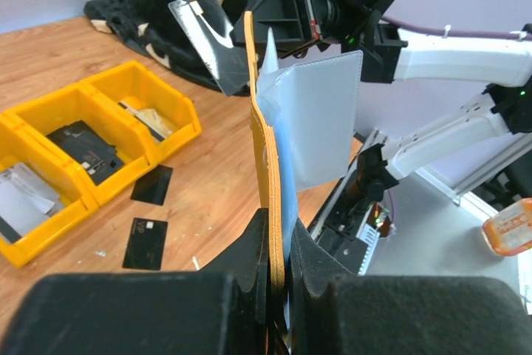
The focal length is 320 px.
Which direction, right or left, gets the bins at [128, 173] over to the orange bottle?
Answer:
right
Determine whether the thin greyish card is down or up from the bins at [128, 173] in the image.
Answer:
up
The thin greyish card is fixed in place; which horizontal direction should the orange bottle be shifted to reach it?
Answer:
left
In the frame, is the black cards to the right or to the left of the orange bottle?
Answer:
left
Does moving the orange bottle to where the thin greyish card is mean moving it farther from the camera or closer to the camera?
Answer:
closer
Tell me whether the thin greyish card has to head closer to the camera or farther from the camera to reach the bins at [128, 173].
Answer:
farther
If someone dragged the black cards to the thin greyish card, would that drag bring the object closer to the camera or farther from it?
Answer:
closer
